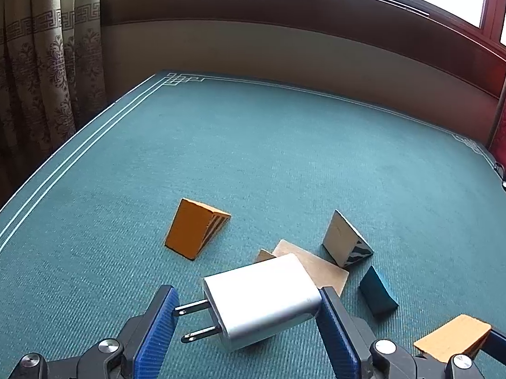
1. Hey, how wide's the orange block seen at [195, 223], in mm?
about 33 mm
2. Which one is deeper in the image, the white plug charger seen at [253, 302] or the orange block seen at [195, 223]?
the orange block
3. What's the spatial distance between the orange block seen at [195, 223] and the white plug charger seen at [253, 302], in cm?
about 12.0 cm
